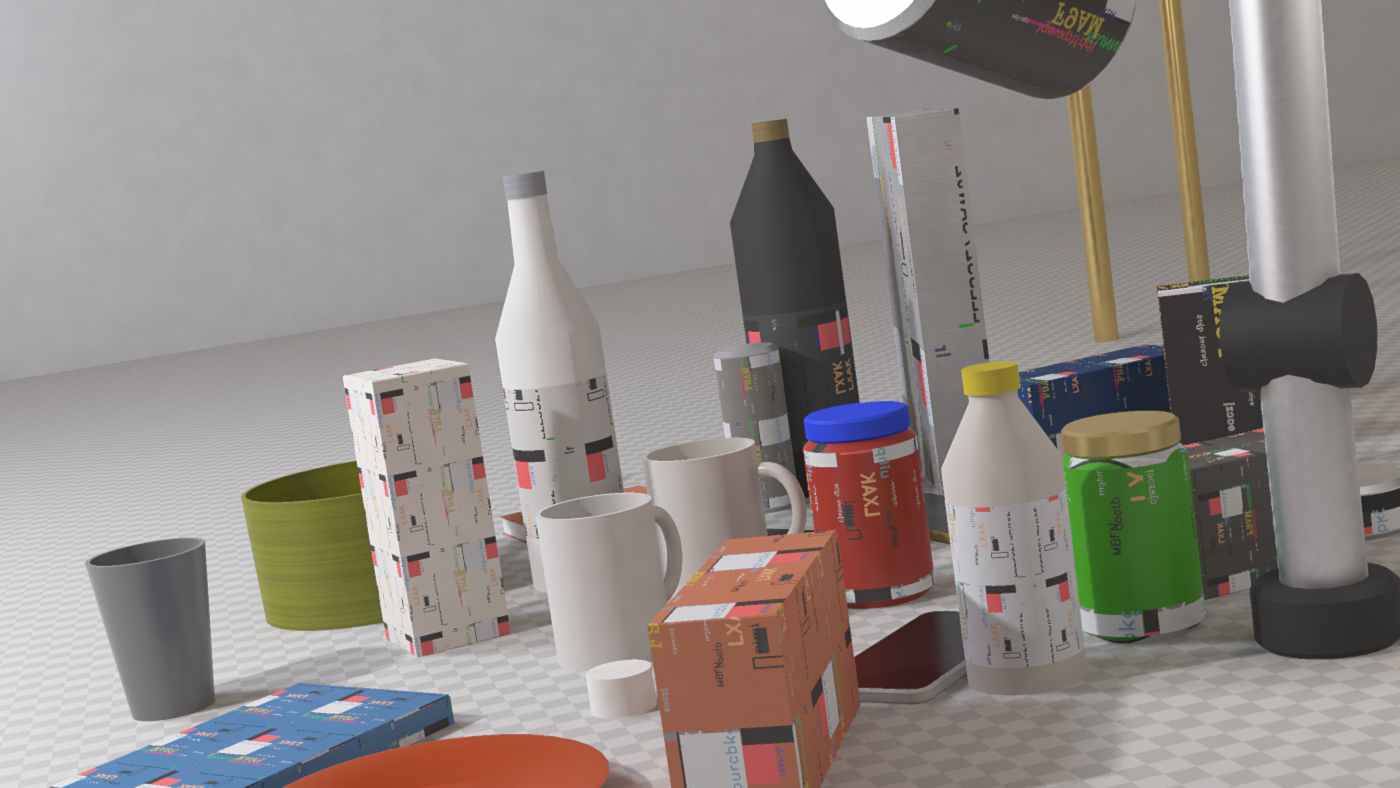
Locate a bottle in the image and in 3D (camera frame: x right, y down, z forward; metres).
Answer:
[551, 372], at (-0.105, -0.015, 1.454)

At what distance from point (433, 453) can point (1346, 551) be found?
1.911 feet

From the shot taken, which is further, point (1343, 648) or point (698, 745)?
point (1343, 648)

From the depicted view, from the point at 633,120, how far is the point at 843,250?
51.3cm

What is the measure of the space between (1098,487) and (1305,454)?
0.386 ft

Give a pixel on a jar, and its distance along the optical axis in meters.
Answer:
[871,500], 1.293 meters

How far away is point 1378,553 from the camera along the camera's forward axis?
4.162 ft

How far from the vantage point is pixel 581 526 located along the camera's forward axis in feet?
4.073

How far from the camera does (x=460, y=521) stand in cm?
135.7

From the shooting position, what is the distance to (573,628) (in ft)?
4.123

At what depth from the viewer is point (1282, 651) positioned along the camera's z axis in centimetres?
108.3

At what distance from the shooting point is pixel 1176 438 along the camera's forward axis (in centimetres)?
114.3

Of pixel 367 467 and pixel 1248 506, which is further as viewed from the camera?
pixel 367 467

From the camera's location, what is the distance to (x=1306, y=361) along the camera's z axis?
3.460ft

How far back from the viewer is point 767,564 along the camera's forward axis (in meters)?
1.034

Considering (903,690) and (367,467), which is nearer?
(903,690)

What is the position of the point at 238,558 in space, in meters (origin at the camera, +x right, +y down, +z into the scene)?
(-0.403, 0.144, 1.790)

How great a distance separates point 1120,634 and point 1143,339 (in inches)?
48.92

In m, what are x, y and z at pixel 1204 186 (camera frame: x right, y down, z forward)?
(1.134, -0.466, 4.606)
